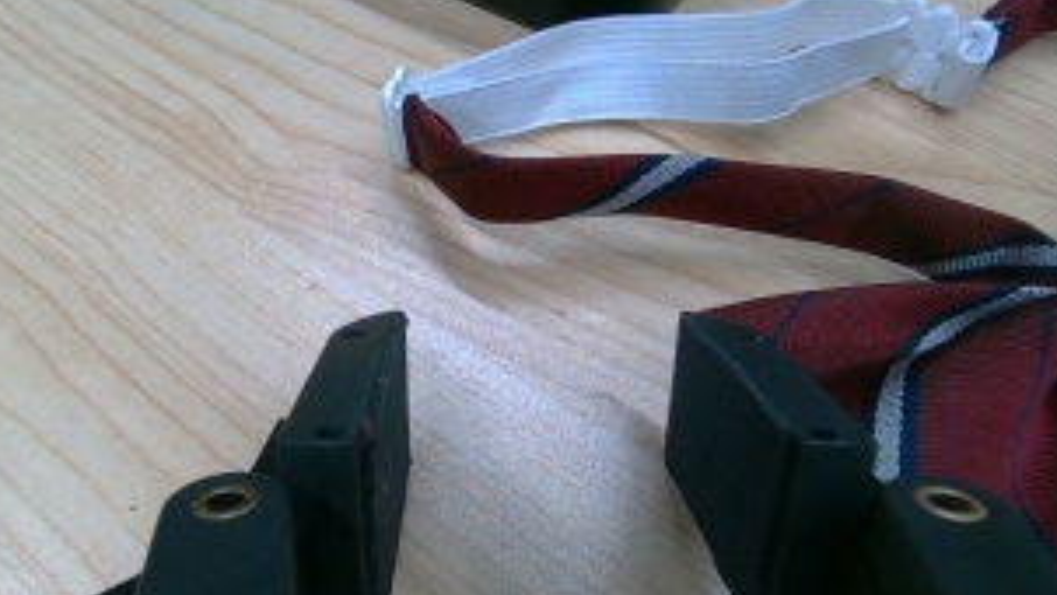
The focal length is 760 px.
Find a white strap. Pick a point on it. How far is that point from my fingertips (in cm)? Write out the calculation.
Where the fingertips would meet: at (538, 394), depth ≈ 11.2 cm
White strap: at (698, 68), depth ≈ 13.8 cm
Forward = object depth − fingertip depth = 13.8 − 11.2 = 2.6 cm
Right of the fingertips ≈ 3.1 cm
Down from the fingertips ≈ -5.8 cm
Total distance = √(forward² + right² + down²) = √(2.6² + 3.1² + (-5.8)²) = 7.1 cm
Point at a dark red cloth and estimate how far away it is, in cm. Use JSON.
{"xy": [1023, 372], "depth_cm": 10.1}
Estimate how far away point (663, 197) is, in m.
0.123
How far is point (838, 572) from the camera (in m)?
0.070
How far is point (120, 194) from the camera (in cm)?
13.6
